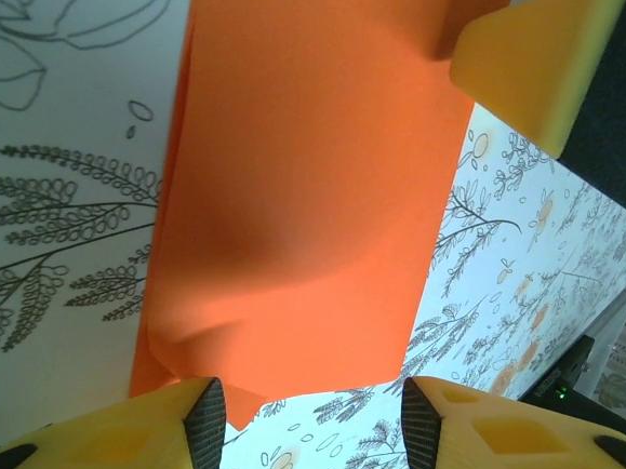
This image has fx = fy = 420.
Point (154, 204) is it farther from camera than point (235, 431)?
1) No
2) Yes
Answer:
1
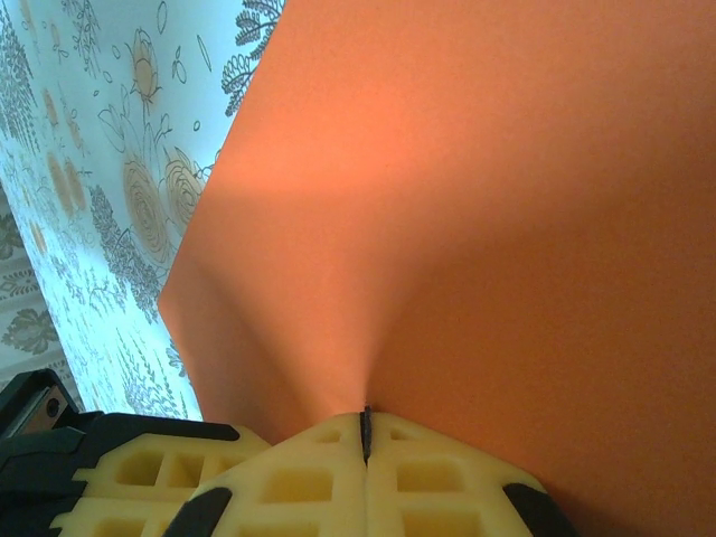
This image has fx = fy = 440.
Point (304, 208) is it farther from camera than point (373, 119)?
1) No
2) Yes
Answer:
2
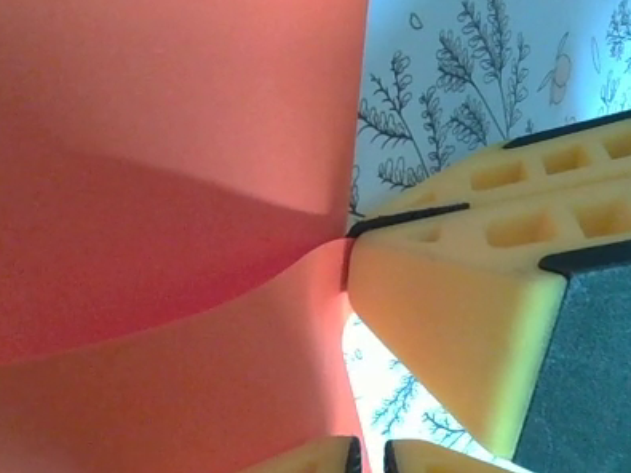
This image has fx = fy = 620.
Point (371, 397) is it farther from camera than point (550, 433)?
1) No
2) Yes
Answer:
2
